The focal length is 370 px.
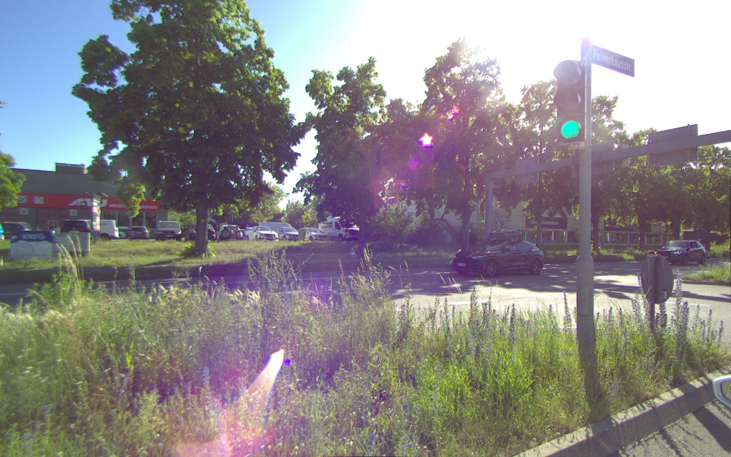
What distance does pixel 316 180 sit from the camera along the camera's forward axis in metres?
23.5

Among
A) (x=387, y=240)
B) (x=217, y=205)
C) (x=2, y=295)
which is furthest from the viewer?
(x=387, y=240)

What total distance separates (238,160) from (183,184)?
3.25 m

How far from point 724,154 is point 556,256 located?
46.7 metres

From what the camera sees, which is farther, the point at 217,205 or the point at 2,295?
the point at 217,205

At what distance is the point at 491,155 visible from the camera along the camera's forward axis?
2813 centimetres

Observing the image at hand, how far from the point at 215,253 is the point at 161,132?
26.4 feet

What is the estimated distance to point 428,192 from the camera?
1253 inches

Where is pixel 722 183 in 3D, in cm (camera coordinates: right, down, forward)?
(5155, -665, 5454)

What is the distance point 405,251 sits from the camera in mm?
27884

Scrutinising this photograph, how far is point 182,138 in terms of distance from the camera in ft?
68.2

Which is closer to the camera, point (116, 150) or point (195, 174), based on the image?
point (195, 174)

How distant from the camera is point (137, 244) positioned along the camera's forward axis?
77.1ft

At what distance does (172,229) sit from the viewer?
27.9 metres

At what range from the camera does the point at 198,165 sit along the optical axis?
19.1 m

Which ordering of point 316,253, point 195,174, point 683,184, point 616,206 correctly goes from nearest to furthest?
point 195,174, point 316,253, point 616,206, point 683,184

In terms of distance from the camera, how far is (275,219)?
65.2 meters

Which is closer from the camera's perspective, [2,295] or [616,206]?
[2,295]

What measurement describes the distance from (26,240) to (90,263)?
5.64m

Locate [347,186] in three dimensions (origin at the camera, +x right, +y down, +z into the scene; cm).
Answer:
(-137, -275, 2413)

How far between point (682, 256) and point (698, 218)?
38.2m

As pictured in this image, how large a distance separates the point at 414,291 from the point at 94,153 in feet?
65.6

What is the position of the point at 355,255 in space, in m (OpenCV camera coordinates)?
(-0.71, 1.33, 21.54)
